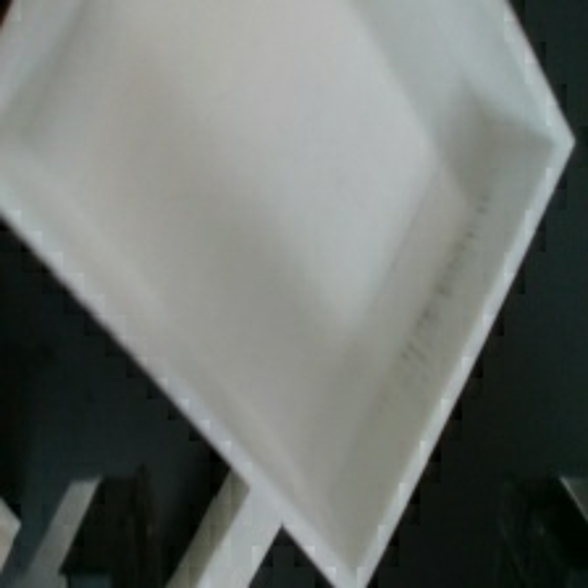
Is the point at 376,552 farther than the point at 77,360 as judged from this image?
No

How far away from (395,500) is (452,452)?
0.534 ft

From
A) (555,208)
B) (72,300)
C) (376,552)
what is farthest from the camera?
(555,208)

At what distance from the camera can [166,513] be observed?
0.734 feet

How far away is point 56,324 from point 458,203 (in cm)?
18.2

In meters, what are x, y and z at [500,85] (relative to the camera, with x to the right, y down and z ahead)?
(0.060, -0.034, 0.125)

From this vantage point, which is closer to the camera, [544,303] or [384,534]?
[384,534]

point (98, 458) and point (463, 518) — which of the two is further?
point (463, 518)

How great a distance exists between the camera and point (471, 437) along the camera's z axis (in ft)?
0.870

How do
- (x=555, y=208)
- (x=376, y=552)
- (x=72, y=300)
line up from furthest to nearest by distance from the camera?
(x=555, y=208) > (x=72, y=300) > (x=376, y=552)

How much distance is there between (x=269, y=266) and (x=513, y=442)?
215mm

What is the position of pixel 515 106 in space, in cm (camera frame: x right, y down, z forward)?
(6.5, -3.1, 12.4)

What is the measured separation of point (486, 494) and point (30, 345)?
270 mm

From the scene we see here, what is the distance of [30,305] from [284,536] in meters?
0.149

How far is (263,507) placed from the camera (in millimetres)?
202

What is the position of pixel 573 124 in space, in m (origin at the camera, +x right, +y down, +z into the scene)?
(0.169, -0.057, 0.255)

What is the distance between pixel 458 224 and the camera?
0.139 meters

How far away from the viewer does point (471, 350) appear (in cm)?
11.8

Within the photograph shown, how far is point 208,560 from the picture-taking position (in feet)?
0.676

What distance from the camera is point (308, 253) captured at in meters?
0.135

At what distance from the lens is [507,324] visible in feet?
0.859

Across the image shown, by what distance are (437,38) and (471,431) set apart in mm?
176

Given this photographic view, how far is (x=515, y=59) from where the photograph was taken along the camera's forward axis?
0.368ft
